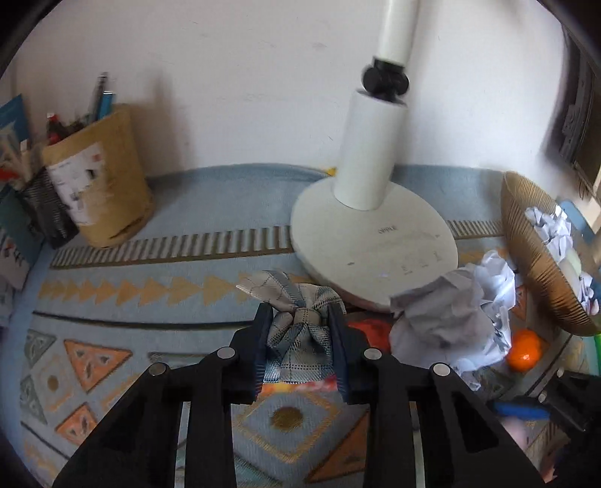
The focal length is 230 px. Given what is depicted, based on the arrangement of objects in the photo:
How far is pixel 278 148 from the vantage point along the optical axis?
233mm

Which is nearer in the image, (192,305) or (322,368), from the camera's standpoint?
(322,368)

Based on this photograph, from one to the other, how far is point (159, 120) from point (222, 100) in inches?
2.81

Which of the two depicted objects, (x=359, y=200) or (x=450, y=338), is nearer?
(x=450, y=338)

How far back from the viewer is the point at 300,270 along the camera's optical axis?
176 millimetres

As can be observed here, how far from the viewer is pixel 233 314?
149mm

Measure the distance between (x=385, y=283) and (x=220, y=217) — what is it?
0.154 m

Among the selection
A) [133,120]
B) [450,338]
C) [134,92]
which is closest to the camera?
[450,338]

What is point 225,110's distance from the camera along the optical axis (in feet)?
0.624

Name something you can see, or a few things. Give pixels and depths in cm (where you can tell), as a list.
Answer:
- patterned blue mat [162,211]: 21.0 cm
- grey plaid cloth bow [296,326]: 10.7 cm
- white lamp [371,240]: 18.0 cm
- tan pen holder [101,180]

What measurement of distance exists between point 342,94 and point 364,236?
14.6 centimetres

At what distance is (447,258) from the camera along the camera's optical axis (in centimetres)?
17.1

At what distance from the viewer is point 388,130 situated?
0.478 ft

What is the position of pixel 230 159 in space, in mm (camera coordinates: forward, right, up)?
(233, -75, 101)

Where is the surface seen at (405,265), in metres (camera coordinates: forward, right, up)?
(0.164, 0.082, -0.011)

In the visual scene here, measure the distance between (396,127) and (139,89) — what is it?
0.793ft

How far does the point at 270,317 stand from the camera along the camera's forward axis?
0.110 m

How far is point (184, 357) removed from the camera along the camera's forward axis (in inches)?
4.91
